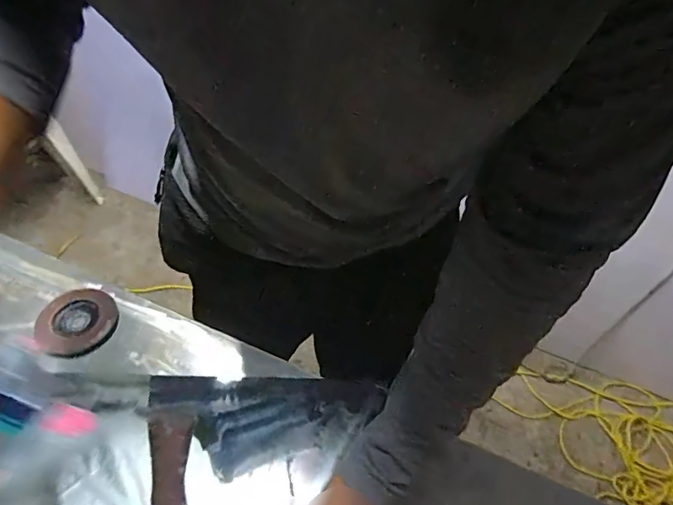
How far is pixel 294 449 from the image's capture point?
46.6cm

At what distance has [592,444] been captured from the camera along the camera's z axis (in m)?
1.294

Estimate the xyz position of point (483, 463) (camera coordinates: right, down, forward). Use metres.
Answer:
(0.156, 0.224, 0.512)

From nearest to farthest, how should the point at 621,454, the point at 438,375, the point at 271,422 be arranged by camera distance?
1. the point at 438,375
2. the point at 271,422
3. the point at 621,454

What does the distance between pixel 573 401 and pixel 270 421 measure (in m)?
1.202

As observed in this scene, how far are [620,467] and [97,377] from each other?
129.2 centimetres

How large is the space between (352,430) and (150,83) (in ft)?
4.496

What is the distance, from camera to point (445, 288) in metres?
0.419

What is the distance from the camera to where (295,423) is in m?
0.480

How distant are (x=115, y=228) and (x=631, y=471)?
1759 mm

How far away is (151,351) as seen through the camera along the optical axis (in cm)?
60.7

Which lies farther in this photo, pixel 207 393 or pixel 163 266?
pixel 163 266

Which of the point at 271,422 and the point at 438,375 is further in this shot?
the point at 271,422

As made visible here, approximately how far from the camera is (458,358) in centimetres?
40.3

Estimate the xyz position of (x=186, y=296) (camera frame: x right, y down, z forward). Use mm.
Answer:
(-505, 149, 1621)

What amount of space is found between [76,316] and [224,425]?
0.280 m

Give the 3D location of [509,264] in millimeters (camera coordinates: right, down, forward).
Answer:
(134, 9, 371)

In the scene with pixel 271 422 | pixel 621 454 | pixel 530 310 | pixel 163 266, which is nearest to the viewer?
pixel 530 310

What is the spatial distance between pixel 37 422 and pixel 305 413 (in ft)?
0.932

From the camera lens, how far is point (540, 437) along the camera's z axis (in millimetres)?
1331

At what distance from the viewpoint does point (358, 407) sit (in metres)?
0.488

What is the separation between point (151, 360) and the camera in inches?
23.59

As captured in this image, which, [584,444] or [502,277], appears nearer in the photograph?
[502,277]
